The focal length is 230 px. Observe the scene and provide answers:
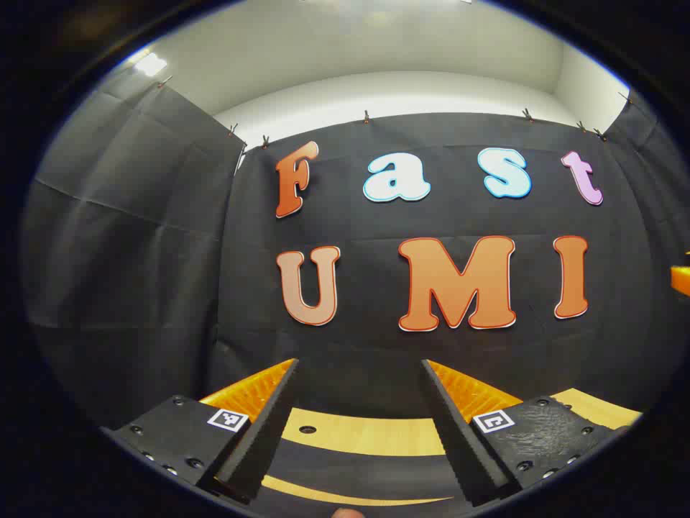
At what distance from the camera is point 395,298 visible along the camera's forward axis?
632mm

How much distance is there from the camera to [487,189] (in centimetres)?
56.1

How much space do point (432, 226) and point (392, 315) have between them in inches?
12.33

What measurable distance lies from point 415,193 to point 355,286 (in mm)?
370

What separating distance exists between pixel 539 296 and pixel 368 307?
50.5 cm

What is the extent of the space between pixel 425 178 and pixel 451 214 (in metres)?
0.156

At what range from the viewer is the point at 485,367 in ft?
1.593

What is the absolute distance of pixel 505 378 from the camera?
451 mm

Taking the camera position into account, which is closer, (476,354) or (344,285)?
(476,354)

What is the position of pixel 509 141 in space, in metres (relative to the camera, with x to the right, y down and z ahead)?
(0.559, -0.474, 0.547)

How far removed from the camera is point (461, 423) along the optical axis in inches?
2.33

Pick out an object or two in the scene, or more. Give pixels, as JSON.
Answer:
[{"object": "black booth wall", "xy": [131, 252]}, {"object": "dark band", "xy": [362, 470]}]

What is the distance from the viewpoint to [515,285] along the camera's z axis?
490mm

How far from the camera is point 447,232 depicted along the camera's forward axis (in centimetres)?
59.6

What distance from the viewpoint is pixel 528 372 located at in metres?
0.422

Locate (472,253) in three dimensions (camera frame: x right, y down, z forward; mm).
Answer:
(344, -18, 554)
